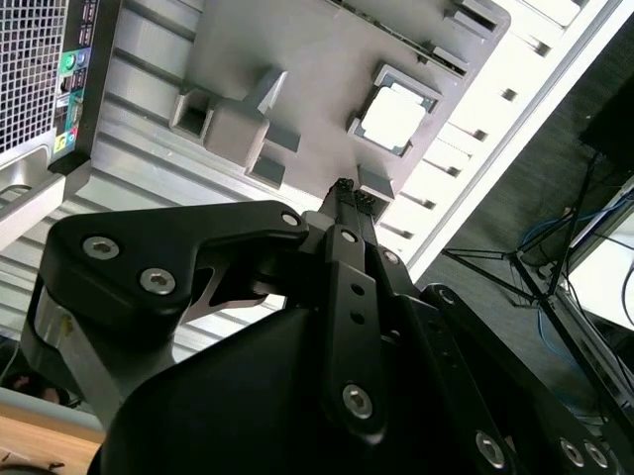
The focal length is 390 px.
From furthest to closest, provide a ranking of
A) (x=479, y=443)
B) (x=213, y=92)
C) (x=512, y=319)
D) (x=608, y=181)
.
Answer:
1. (x=512, y=319)
2. (x=608, y=181)
3. (x=213, y=92)
4. (x=479, y=443)

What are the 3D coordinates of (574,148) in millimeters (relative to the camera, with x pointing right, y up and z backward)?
(798, 268, -1200)

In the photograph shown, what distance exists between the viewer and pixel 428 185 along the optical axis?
380 mm

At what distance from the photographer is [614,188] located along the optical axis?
123.5cm

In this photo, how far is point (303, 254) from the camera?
11.1 centimetres

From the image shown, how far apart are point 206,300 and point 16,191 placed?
27.9 cm

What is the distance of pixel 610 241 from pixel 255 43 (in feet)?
4.37

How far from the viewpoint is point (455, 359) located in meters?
0.08

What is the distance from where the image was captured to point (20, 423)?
0.81 meters

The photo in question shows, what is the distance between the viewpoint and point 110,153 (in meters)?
0.38

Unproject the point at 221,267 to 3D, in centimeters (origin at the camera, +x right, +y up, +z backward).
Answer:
(-2.3, -0.8, -9.9)

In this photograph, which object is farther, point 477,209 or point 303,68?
point 477,209

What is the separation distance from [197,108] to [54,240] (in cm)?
28.9

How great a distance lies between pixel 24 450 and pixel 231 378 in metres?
1.12

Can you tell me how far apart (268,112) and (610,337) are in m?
1.82

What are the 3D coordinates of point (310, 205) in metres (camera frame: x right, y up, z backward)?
(-0.005, 0.030, -0.396)

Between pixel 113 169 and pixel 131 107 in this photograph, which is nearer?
pixel 131 107

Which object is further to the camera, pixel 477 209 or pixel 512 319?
pixel 512 319

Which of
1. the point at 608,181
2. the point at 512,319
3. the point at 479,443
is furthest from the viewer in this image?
the point at 512,319

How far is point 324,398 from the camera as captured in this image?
0.205ft

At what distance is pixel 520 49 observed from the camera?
31.4cm

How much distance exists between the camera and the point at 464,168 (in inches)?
14.59

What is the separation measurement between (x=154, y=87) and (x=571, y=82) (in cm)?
35.6
